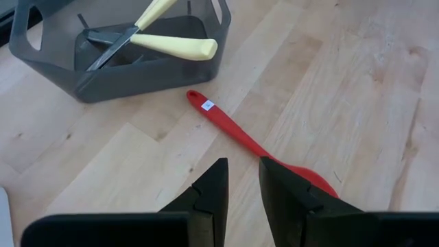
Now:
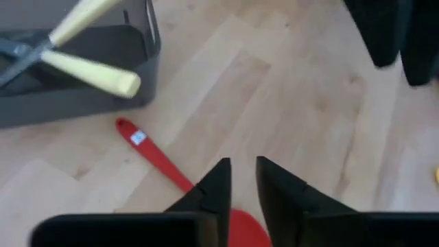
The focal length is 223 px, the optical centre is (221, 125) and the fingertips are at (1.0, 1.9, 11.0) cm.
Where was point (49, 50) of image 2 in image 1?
[135, 34]
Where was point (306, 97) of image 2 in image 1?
[361, 69]
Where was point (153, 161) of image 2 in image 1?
[222, 126]
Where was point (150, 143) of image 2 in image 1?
[218, 109]
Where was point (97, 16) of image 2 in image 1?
[171, 4]
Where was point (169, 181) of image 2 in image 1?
[237, 143]
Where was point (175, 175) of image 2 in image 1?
[243, 137]
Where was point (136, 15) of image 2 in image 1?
[197, 3]
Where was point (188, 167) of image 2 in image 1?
[253, 131]
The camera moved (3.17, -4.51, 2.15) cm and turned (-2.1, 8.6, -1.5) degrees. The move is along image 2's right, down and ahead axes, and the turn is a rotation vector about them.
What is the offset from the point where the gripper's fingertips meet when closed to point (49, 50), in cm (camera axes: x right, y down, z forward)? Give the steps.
Match in image 1: (135, 34)
Lens distortion: small
Without the rotation = (135, 34) rotated by (2.1, -8.6, 1.5) degrees = (95, 14)
Shift in x = 95 − 49 = 46 px
Pixels from centre = 95 − 221 = -126 px
Depth = (focal length × move right − pixels from centre × move ahead) / shift = (223 × 3.17 − (-126) × 2.15) / 46 = (706.91 − (-270.9)) / 46 = 977.81 / 46 = 21.3 cm
Right of the camera ≈ -16.7 cm
Down from the camera ≈ -7.3 cm
From the fingertips = (right, down, depth) − fingertips = (-16.7, -7.3, 21.3) − (1.0, 1.9, 11.0) = (-17.7, -9.2, 10.3) cm
If I closed now, would that point be between the fingertips? no
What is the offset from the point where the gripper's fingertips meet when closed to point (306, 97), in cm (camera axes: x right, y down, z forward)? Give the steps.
Match in image 1: (361, 69)
Lens distortion: small
Without the rotation = (361, 69) rotated by (2.1, -8.6, 1.5) degrees = (320, 68)
Shift in y = 68 − 97 = -29 px
Pixels from centre = 68 − 125 = -57 px
Depth = (focal length × move down − pixels from centre × move ahead) / shift = (223 × (-4.51) − (-57) × 2.15) / (-29) = (-1005.73 − (-122.55)) / (-29) = -883.18 / (-29) = 30.5 cm
Right of the camera ≈ 11.7 cm
Down from the camera ≈ -4.0 cm
From the fingertips = (right, down, depth) − fingertips = (11.7, -4.0, 30.5) − (1.0, 1.9, 11.0) = (10.7, -5.9, 19.5) cm
If I closed now, would that point be between the fingertips? no
